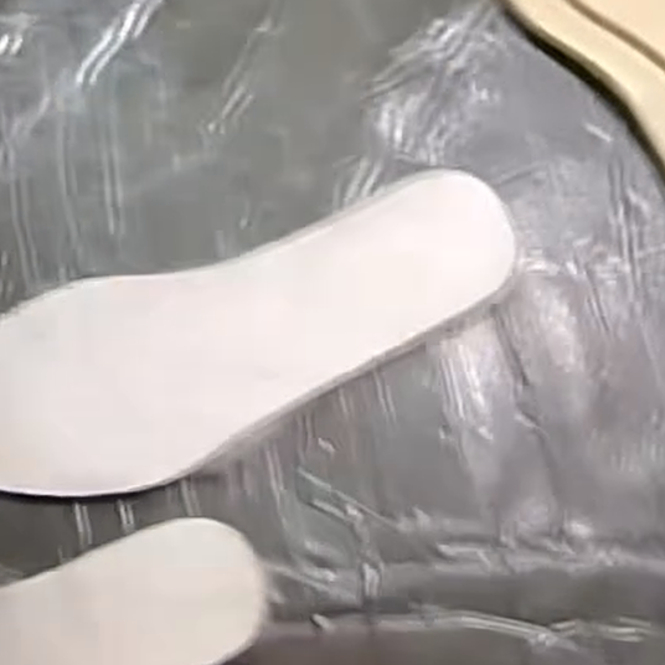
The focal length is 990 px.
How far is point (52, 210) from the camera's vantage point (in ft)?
1.433

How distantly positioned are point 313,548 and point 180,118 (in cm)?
19.9

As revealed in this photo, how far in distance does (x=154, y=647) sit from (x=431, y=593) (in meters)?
0.119

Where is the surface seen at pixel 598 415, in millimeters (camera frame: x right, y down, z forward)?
(110, 37, 439)

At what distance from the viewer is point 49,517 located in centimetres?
41.7

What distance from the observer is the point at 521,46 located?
46.2cm

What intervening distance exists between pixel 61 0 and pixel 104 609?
27.0 cm

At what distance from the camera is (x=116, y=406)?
0.411 meters

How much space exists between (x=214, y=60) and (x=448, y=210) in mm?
124

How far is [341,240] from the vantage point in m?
0.425

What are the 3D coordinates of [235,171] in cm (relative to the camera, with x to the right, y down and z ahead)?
(-4.4, -7.0, 44.7)

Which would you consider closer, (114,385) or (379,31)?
(114,385)

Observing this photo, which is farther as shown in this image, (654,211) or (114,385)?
(654,211)

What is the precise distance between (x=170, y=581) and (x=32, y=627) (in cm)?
6.2

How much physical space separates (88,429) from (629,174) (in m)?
0.254

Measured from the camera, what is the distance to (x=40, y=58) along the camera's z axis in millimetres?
446

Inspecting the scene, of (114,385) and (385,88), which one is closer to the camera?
(114,385)

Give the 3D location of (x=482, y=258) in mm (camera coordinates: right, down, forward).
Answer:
(60, -29, 430)

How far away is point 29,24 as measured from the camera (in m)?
0.448

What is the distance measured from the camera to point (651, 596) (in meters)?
0.426

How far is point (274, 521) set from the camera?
0.424 meters
